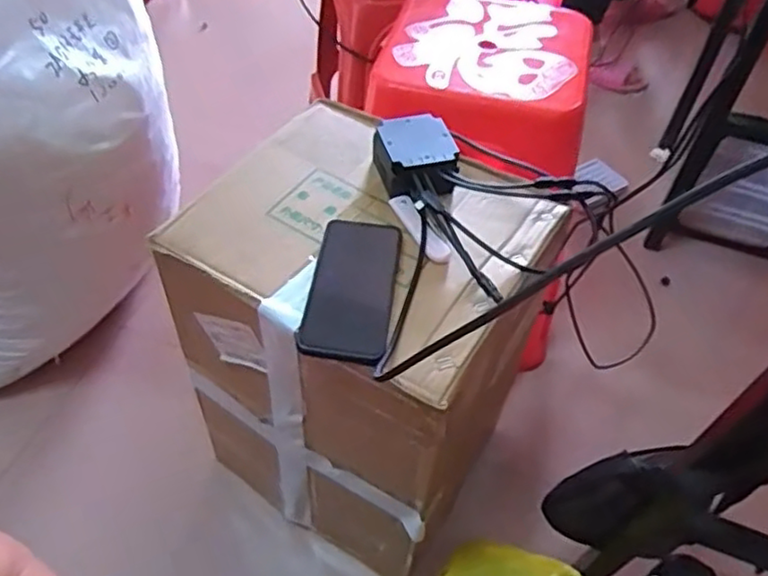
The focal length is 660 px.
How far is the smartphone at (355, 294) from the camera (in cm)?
61.2
